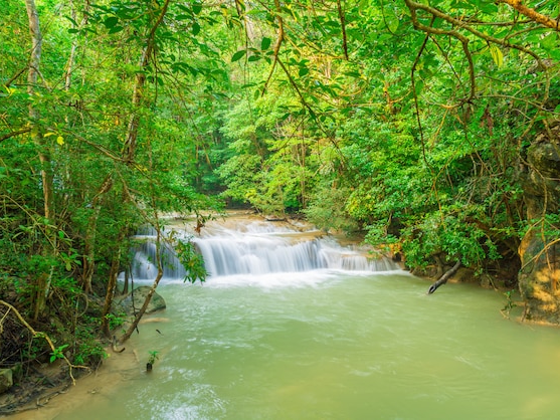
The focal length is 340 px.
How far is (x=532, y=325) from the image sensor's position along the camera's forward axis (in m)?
5.97

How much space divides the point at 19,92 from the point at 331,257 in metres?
10.6

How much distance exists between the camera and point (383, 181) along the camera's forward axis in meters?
8.40

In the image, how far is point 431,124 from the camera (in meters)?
6.85

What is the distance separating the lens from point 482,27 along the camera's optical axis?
4830 mm

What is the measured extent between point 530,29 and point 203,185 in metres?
23.5

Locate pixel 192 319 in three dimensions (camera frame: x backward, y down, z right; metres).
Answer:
(-6.70, 2.14, -1.72)

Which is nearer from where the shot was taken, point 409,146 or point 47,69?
point 47,69

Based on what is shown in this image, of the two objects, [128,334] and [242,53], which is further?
[128,334]

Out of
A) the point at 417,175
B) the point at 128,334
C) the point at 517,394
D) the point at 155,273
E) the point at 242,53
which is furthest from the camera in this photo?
the point at 155,273

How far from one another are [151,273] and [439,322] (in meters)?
7.59

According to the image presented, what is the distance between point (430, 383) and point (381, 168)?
18.2ft

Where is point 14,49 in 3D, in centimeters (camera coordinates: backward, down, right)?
(-415, -196, -324)

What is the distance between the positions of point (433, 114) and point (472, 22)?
5.32 meters

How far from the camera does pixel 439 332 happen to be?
236 inches

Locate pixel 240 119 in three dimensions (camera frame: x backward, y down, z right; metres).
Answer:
(-16.53, -4.40, -1.90)

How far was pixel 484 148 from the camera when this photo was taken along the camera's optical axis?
5599mm

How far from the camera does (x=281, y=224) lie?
1573cm

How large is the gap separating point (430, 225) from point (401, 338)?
7.30ft

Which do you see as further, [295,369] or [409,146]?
[409,146]

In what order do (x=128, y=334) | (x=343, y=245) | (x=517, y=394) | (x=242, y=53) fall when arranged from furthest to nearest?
(x=343, y=245) > (x=128, y=334) > (x=517, y=394) > (x=242, y=53)

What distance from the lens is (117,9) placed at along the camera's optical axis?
1.66 metres

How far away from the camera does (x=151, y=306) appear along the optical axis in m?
6.75
